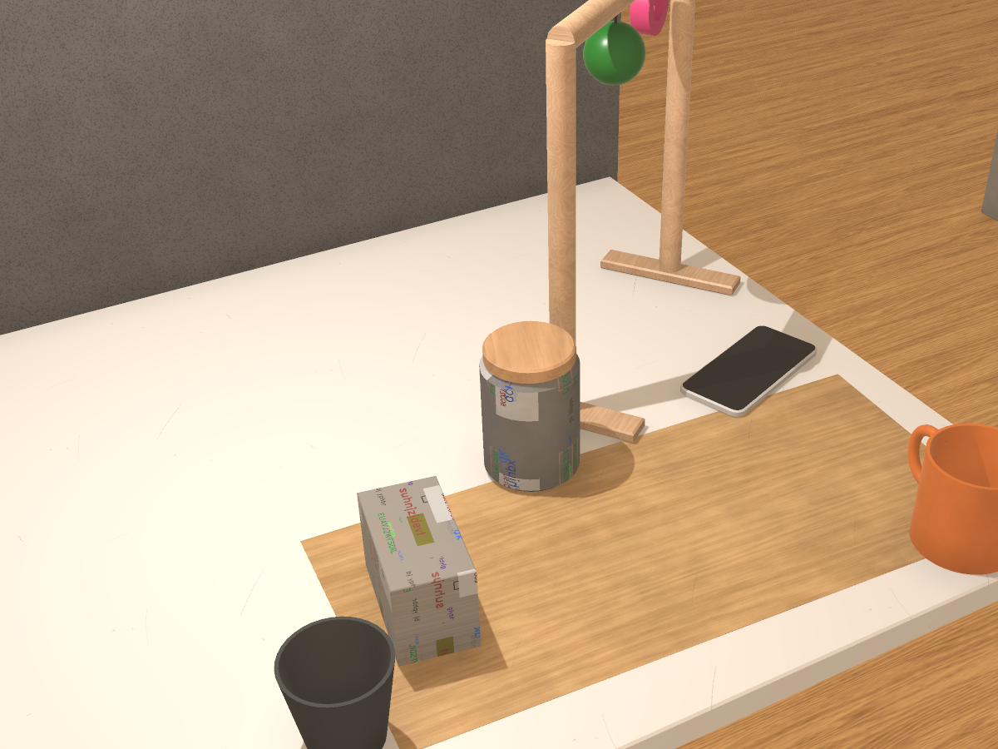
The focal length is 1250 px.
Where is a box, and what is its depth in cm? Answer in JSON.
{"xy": [419, 570], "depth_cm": 94.3}
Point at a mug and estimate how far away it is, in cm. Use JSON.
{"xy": [952, 504], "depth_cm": 100.5}
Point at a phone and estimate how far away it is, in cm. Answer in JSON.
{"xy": [748, 370], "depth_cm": 127.4}
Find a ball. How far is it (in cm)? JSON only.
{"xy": [615, 53], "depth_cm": 111.0}
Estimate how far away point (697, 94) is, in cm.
393.9
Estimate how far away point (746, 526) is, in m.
1.09
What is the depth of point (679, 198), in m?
1.38
